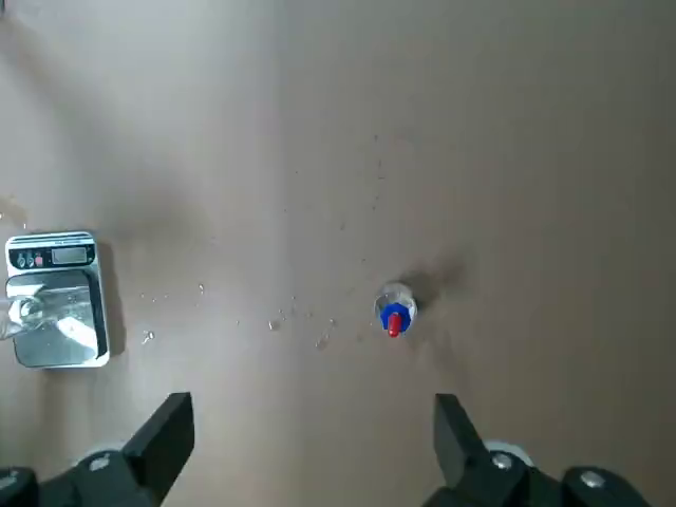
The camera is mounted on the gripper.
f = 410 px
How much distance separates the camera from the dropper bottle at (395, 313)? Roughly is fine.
From where the picture was taken, the dropper bottle at (395, 313) is about 0.47 m away.
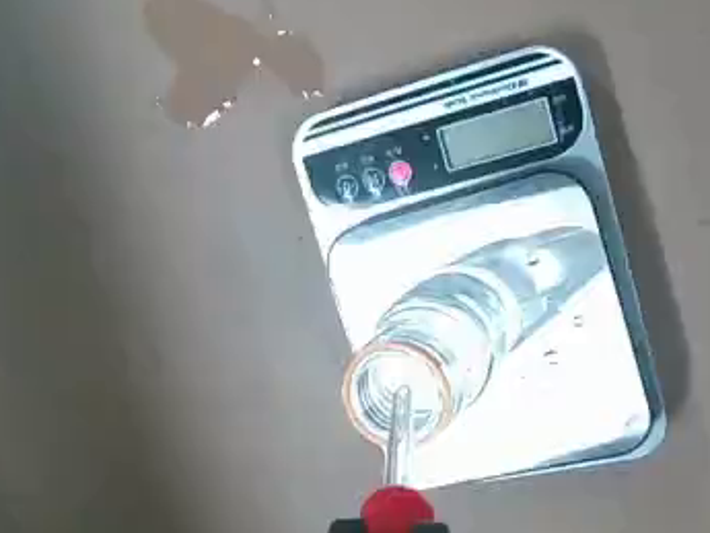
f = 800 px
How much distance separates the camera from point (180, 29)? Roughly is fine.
From where the picture was taken, point (180, 29) is about 0.44 m away.
